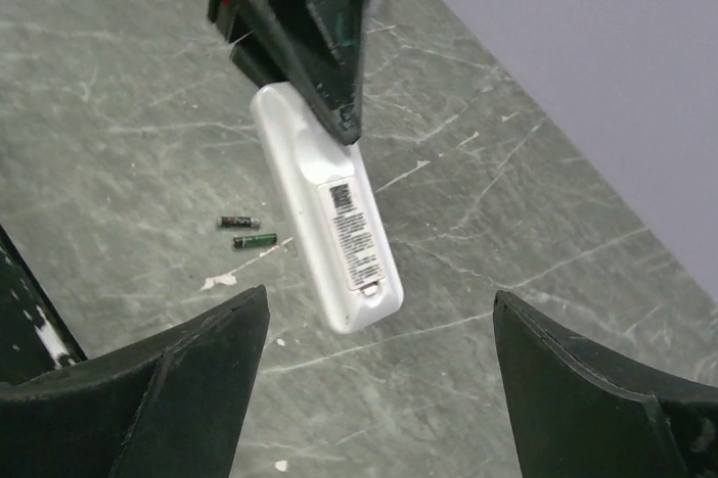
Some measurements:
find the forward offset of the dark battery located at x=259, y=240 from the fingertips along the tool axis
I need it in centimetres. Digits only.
21.1

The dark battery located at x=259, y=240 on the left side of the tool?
yes

